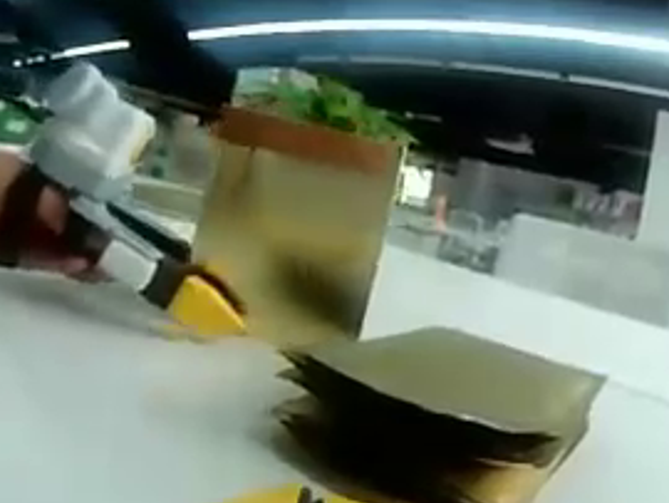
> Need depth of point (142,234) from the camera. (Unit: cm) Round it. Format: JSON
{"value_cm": 36}
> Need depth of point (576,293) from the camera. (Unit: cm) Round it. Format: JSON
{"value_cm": 111}
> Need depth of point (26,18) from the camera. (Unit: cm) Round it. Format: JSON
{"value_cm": 500}
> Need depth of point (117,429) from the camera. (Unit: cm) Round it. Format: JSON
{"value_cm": 19}
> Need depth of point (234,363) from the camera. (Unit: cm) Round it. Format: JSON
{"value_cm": 31}
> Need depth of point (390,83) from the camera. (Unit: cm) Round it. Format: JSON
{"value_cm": 570}
